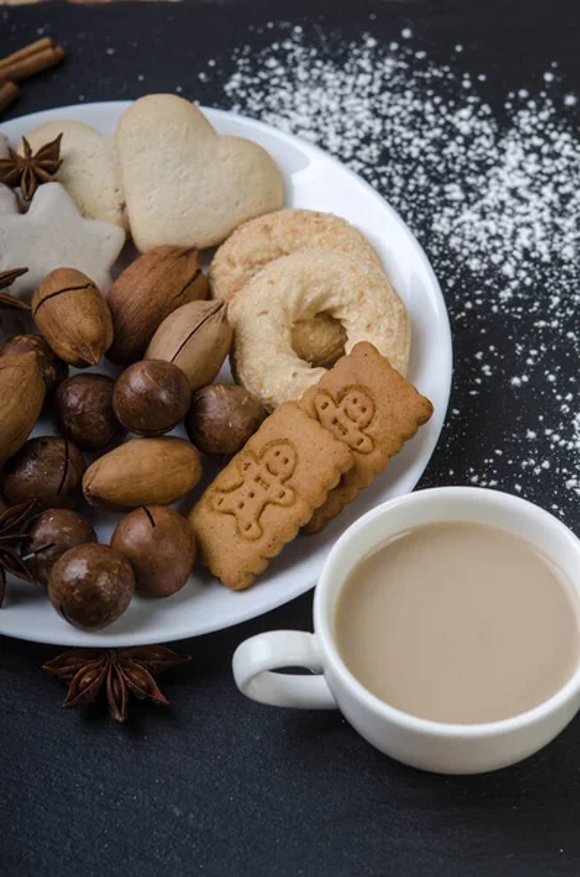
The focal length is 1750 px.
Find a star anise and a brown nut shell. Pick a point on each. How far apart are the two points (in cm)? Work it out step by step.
Star anise: pixel (114, 676), depth ≈ 46.7 cm
Brown nut shell: pixel (152, 297), depth ≈ 51.0 cm
Offset in the image plane ≈ 10.5 cm
Depth offset = 51.0 − 46.7 = 4.3 cm
Straight-line distance = √(offset in the image plane² + depth offset²) = √(10.5² + 4.3²) = 11.3 cm
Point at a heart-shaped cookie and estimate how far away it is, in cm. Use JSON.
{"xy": [189, 176], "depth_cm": 53.7}
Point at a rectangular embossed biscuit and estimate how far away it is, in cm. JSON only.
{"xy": [364, 420], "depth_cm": 48.1}
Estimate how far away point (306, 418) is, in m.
0.479
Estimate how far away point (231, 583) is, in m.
0.468
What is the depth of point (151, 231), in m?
0.533
